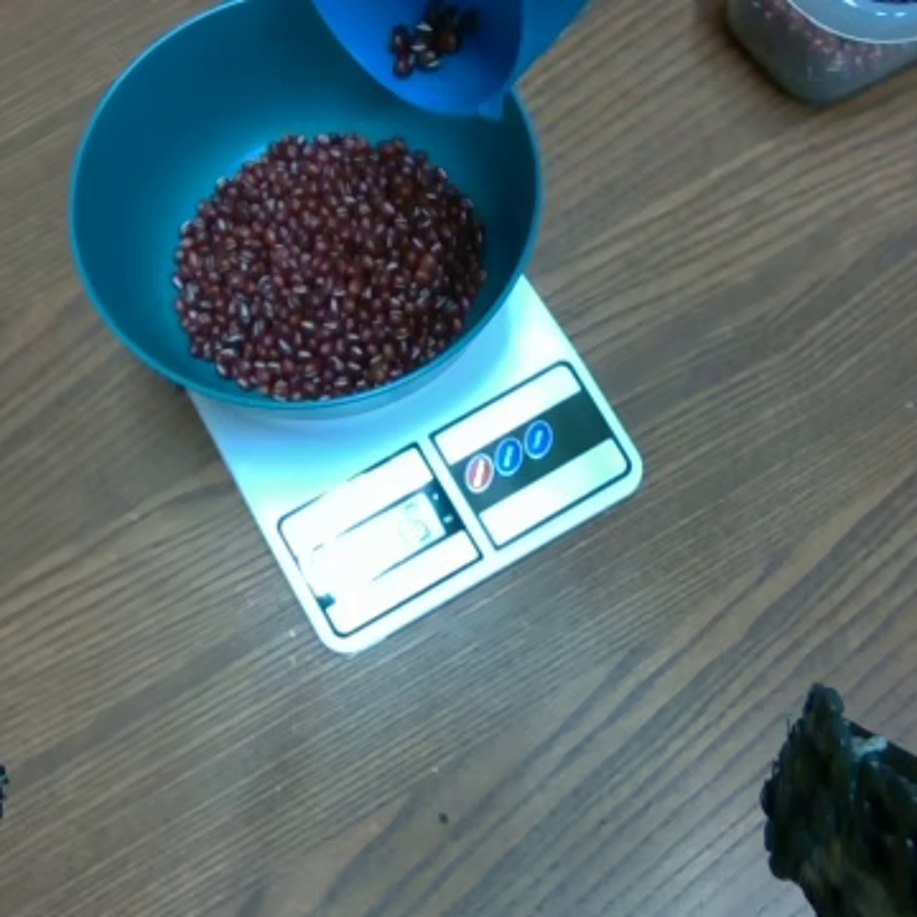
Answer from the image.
How far up or down in the gripper frame must the TCP shift to be aligned with the bowl at pixel (x=248, y=77)?
a: up: 6.5 cm b: down: 6.5 cm
a
So if I just push forward from here, do I pass within 4 cm of the white scale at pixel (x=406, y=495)?
a: Yes b: No
b
My fingers vs the bowl at pixel (x=248, y=77): how far apart, left to right?
a: right: 6.2 cm b: left: 6.2 cm
b
How far does the camera sit from the bowl at pixel (x=248, y=77)?
a: 33.5 cm b: 94.1 cm c: 20.0 cm d: 56.1 cm
a
What's the distance to the white scale from the camera position?
a: 34.3 cm b: 52.6 cm
a
